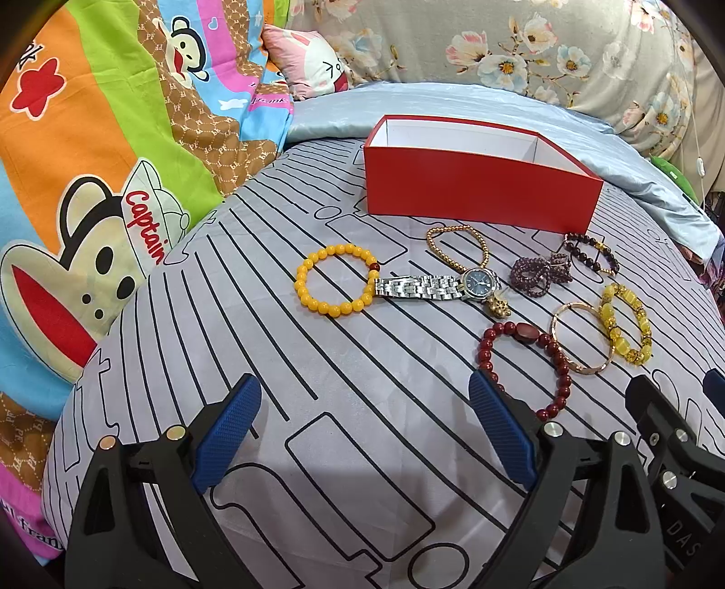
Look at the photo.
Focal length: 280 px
Measure how far the spot at pixel (202, 399) and the spot at pixel (473, 503) are from each other. Use cm. Answer: 14.9 cm
Using depth, how far is the spot at pixel (332, 298) from the spot at pixel (438, 455)? Use cm. Answer: 11.6 cm
What's the distance from my viewpoint to the spot at pixel (332, 298)? Use cm. Answer: 18.3 cm
Give me the range from the camera to the spot at pixel (351, 193). Use cm. Answer: 28.6 cm
Looking at this photo, what's the depth of the spot at pixel (326, 184)? Use cm. Answer: 30.8 cm
I want to know how far the spot at pixel (289, 224) is from the camera. Use cm. Answer: 24.8 cm
